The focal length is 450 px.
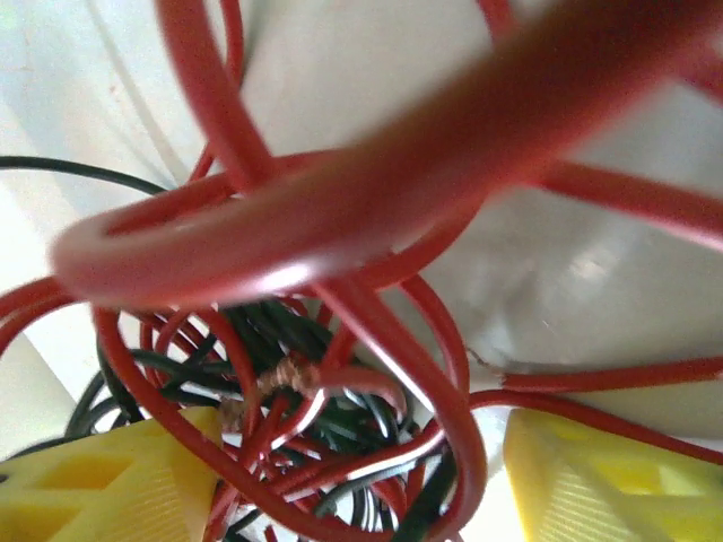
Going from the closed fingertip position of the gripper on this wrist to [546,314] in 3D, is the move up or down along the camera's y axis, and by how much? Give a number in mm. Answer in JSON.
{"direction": "up", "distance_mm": 26}

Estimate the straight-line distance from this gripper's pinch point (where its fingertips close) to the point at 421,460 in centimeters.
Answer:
1.4

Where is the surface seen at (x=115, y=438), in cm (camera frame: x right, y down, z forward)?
(-4.2, 2.9, 7.5)

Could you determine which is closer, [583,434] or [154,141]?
[583,434]

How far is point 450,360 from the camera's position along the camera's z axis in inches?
3.31

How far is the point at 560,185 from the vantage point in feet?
0.204

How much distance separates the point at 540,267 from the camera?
0.235 ft

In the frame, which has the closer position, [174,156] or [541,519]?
[541,519]

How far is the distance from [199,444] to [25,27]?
0.136 m

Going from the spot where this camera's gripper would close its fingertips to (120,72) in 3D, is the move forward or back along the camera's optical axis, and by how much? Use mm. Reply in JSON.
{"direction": "forward", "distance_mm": 21}

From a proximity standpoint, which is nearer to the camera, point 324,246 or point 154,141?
point 324,246

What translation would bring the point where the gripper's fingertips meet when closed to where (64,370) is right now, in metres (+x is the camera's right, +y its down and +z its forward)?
(-0.287, 0.063, 0.332)

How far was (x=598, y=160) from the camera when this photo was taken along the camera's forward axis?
0.059 metres

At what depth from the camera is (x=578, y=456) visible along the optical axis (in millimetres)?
71

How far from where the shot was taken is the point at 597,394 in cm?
7.7

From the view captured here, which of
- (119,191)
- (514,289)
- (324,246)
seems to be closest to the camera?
(324,246)

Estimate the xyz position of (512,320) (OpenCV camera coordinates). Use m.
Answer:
(0.028, 0.009, 0.080)

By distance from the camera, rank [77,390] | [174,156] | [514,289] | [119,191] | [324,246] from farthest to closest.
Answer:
1. [77,390]
2. [119,191]
3. [174,156]
4. [514,289]
5. [324,246]

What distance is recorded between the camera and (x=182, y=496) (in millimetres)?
79

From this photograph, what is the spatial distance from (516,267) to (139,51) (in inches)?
3.91

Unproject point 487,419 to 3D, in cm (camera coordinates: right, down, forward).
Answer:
(2.8, 3.3, 9.7)

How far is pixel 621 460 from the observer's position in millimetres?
71

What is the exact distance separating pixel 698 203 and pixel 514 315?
0.034 metres

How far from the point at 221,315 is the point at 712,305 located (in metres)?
0.091

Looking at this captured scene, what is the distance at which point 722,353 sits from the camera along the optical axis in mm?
62

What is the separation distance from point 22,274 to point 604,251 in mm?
380
